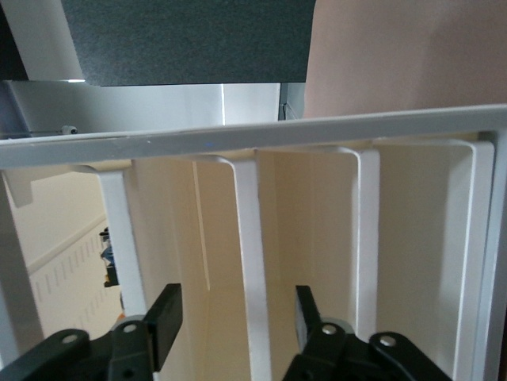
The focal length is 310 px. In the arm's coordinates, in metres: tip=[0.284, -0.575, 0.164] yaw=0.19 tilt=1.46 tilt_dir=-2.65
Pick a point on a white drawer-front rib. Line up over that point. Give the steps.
White drawer-front rib: pixel (246, 262)
Where the gripper would land: (491, 282)
Gap right in the image: about -0.012 m
Gap up in the image: about 0.021 m
Image right, in the arm's axes = (cos(yaw), sin(yaw)) = (cos(0.19), sin(0.19)) = (0.982, 0.189)
Image up, in the arm's axes = (-sin(yaw), cos(yaw)) = (-0.189, 0.982)
Move = gap right * image right + gap up * image up = -0.012 * (0.982, 0.189) + 0.021 * (-0.189, 0.982) = (-0.016, 0.018) m
New position = tip + move = (0.284, -0.575) + (-0.016, 0.018) = (0.268, -0.557) m
Length of the move = sqrt((-0.016)^2 + 0.018^2) = 0.024 m
Lined up before moving (within 0.02 m)? 0.024 >= 0.02, so no
